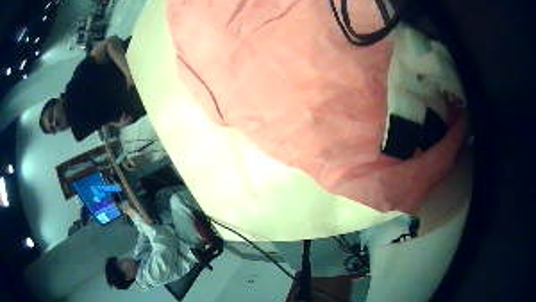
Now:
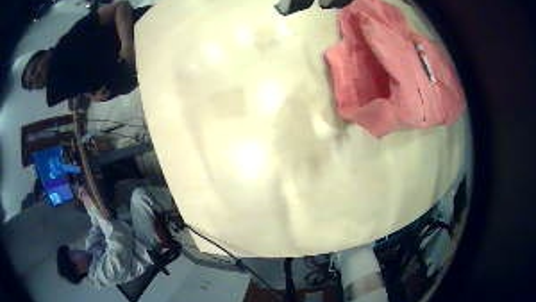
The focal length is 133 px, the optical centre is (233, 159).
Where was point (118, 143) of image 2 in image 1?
[152, 158]
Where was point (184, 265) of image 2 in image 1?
[229, 260]
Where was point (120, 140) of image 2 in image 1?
[153, 154]
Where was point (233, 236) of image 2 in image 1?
[245, 220]
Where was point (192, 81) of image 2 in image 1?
[175, 87]
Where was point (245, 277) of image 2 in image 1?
[291, 267]
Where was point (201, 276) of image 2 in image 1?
[247, 269]
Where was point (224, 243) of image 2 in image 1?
[240, 229]
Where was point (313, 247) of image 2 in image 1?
[329, 226]
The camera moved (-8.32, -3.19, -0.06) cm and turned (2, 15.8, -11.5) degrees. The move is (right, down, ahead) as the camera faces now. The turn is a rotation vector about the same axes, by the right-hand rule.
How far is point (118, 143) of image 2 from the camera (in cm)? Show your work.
Same point in image 1: (152, 158)
Lens distortion: too large to triangulate
Estimated depth ≈ 158.5 cm
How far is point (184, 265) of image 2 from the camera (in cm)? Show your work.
Same point in image 1: (229, 260)
Lens distortion: too large to triangulate
Estimated depth ≈ 154.5 cm
